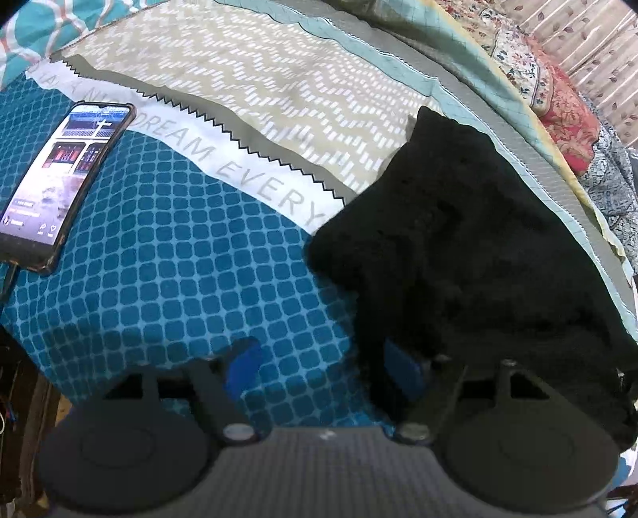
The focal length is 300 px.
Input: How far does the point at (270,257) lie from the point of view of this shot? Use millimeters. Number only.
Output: 179
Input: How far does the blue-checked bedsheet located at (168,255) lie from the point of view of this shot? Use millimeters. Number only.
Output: 154
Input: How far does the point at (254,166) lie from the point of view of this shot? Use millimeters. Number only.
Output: 203
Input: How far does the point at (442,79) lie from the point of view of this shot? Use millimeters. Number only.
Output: 417
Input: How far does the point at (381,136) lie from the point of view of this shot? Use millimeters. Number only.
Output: 268
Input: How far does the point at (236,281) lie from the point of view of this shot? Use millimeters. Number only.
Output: 165
